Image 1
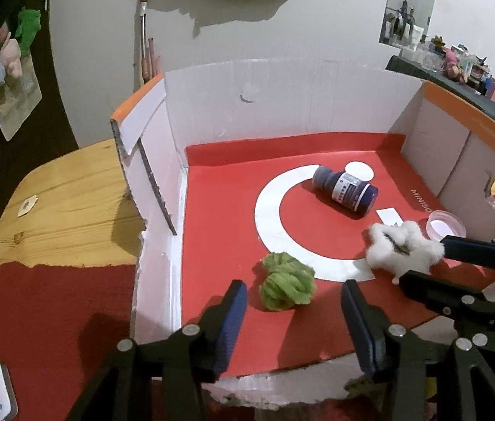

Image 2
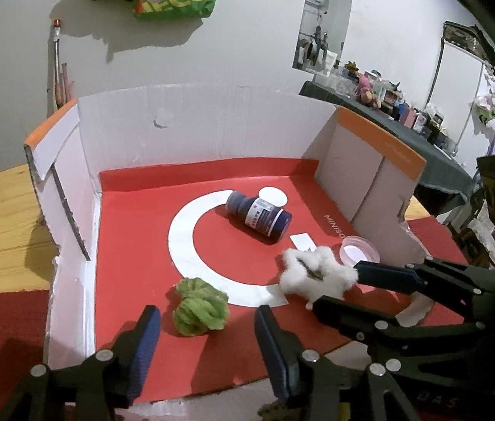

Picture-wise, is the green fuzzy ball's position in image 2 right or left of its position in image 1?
Left
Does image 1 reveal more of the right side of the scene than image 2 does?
No
